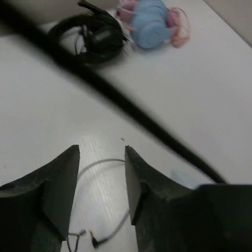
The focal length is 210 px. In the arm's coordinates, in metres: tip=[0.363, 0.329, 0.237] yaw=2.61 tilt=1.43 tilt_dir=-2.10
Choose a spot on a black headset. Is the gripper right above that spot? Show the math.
Black headset: at (88, 34)
Spot straight below the gripper: (110, 207)
Offset right in the picture: about -0.048 m
Offset up in the picture: about 0.352 m
Picture right, in the arm's axes = (cos(yaw), sin(yaw)) = (cos(2.61), sin(2.61)) = (-0.862, 0.507)
Picture up, in the arm's axes = (-sin(yaw), cos(yaw)) = (-0.507, -0.862)
Move = offset right * picture right + offset up * picture up = -0.048 * (-0.862, 0.507) + 0.352 * (-0.507, -0.862) = (-0.137, -0.328) m
Target = tip + move = (0.363, 0.329) + (-0.137, -0.328) = (0.226, 0.001) m
Length of the move = sqrt((-0.137)^2 + (-0.328)^2) = 0.355 m
Lined up (within 0.02 m)? 0.355 >= 0.02, so no
